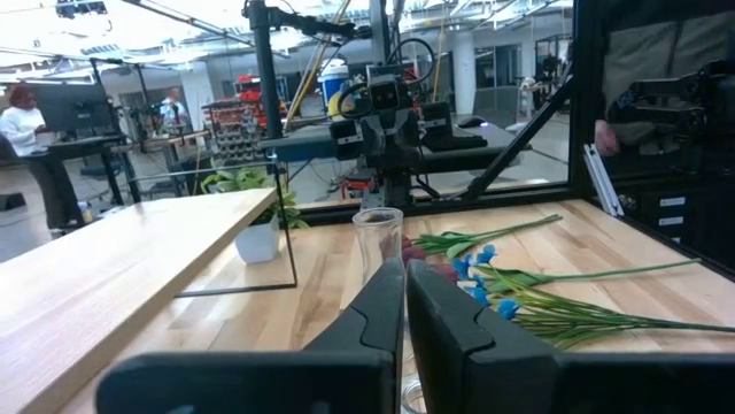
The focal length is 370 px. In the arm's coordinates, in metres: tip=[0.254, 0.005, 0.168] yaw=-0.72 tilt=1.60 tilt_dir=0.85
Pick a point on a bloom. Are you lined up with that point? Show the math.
Bloom: pixel (486, 257)
Spot straight below the gripper: below the image
Gap right in the image ≈ 0.097 m
Gap up in the image ≈ 0.252 m
Image right, in the arm's axes = (cos(yaw), sin(yaw)) = (cos(-0.72), sin(-0.72)) = (0.752, -0.659)
Image up, in the arm's axes = (-sin(yaw), cos(yaw)) = (0.659, 0.752)
Move = gap right × image right + gap up × image up = 0.097 × (0.752, -0.659) + 0.252 × (0.659, 0.752) = (0.239, 0.126) m
Target = tip + move = (0.254, 0.005) + (0.239, 0.126) = (0.493, 0.131) m
Length of the move = √(0.239² + 0.126²) = 0.270 m
Lined up (within 0.02 m)? 0.270 ≥ 0.02, so no
